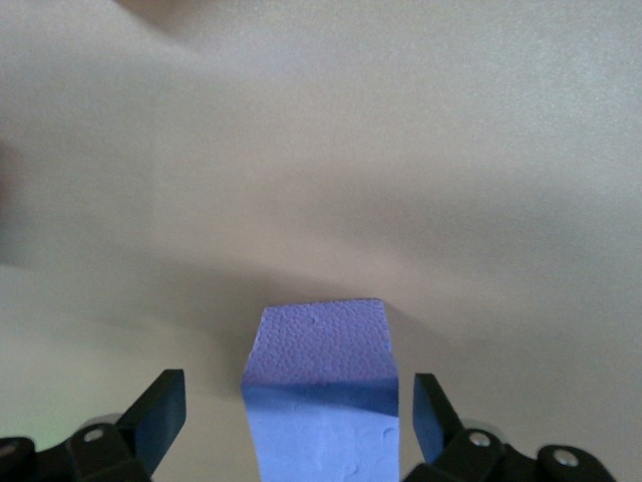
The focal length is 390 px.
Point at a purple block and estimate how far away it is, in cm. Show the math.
Location: (319, 386)
Opposite edges: (243, 393), (397, 390)
Size in pixels = sqrt((397 - 243)^2 + (393 - 390)^2) = 154 px
True size: about 5.8 cm
Distance from the camera = focal length * true size / size in pixels = 390 * 5.8 / 154 = 14.7 cm
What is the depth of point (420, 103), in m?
0.159
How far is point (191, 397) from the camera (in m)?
0.222
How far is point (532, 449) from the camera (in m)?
0.227
